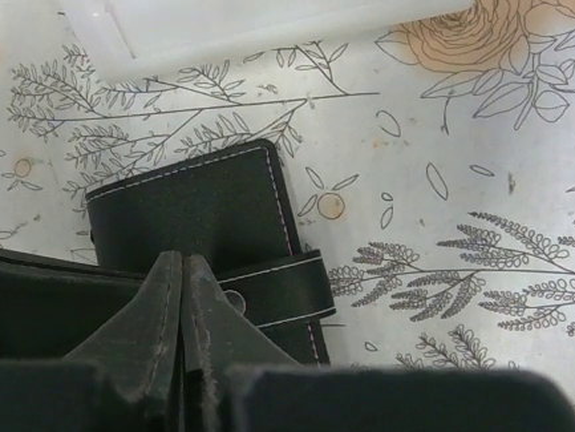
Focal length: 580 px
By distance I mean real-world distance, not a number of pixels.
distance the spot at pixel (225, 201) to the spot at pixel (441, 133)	74 millimeters.
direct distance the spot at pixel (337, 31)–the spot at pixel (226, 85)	53 millimeters.
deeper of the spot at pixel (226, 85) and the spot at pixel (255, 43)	The spot at pixel (226, 85).
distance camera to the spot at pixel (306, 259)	187 millimeters.
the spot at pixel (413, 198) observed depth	198 millimeters.
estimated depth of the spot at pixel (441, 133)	197 millimeters.
